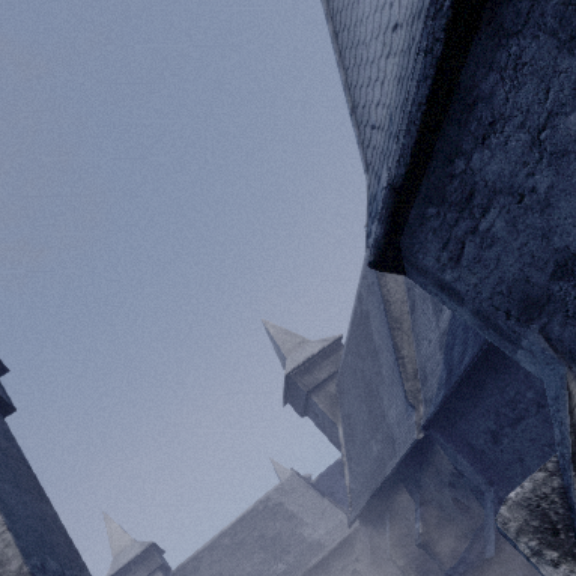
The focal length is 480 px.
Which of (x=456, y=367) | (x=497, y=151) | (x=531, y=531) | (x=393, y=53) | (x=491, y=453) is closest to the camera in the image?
(x=497, y=151)

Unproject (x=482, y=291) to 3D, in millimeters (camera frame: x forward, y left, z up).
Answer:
(3622, -1308, -60)

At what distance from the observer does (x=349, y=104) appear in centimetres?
487

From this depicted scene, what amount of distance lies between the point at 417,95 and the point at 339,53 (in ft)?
7.38

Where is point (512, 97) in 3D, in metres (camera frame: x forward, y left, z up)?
(2.91, -1.13, 0.96)

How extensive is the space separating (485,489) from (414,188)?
482 inches

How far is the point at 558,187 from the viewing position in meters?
2.94

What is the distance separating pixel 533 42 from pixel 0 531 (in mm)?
8465

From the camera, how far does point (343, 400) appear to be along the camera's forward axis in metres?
26.1

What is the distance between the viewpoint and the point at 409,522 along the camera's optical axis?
1892 cm

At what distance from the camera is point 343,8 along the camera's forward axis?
4.81 m

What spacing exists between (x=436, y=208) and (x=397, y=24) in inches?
49.4

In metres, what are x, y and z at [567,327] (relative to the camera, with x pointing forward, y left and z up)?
(3.27, -1.69, -0.28)

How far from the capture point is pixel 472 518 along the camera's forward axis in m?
15.1

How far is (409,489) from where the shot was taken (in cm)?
1718

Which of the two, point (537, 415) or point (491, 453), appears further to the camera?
point (491, 453)

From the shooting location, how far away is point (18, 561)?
632cm

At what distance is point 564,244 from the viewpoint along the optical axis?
306 cm

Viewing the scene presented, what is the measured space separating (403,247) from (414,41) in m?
1.40

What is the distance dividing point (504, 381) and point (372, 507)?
13333 mm

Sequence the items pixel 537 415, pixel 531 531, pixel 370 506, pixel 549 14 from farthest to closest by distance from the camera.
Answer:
pixel 370 506, pixel 537 415, pixel 531 531, pixel 549 14

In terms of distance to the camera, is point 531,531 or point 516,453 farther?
point 516,453

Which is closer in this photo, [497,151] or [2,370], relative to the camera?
[497,151]
